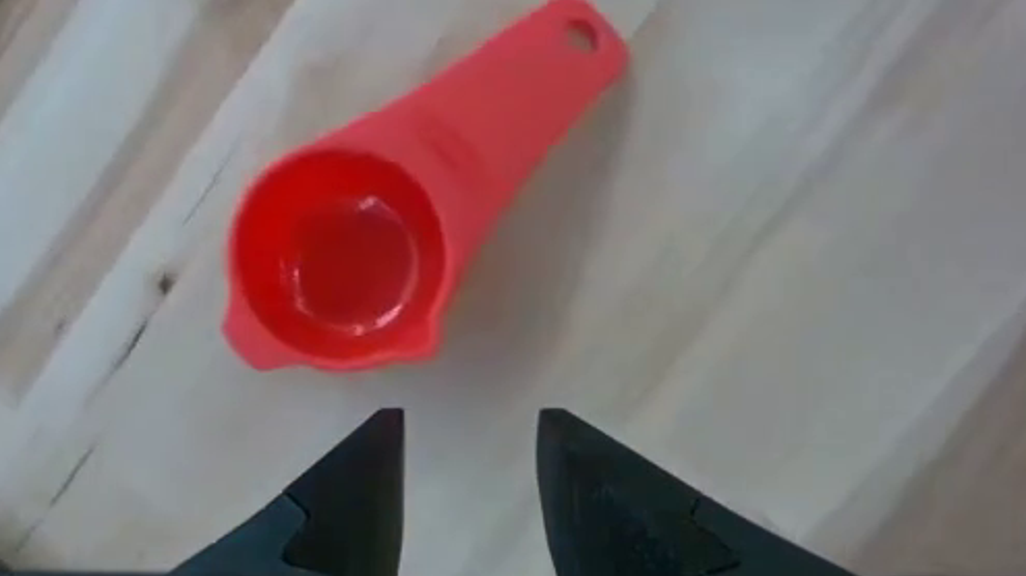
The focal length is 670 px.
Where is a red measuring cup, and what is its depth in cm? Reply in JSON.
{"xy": [365, 216], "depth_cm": 19.9}
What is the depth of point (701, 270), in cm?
19.9
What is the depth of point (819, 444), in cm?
20.0
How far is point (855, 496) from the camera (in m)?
0.200
